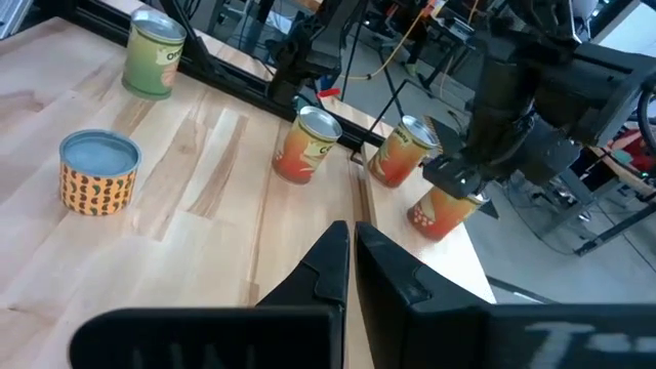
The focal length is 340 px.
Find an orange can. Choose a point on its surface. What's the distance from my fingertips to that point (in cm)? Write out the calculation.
Where the fingertips would meet: at (359, 240), depth ≈ 10.9 cm
Orange can: at (411, 141), depth ≈ 49.6 cm
Ahead = object depth - fingertip depth = 49.6 - 10.9 = 38.7 cm
Right of the fingertips ≈ 11.4 cm
Down from the fingertips ≈ -7.9 cm
Straight-line distance = √(ahead² + right² + down²) = √(38.7² + 11.4² + (-7.9)²) = 41.1 cm
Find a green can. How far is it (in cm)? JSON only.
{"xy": [158, 34], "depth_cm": 42.4}
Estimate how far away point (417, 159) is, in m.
0.517
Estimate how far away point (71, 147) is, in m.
0.300
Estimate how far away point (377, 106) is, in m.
3.168
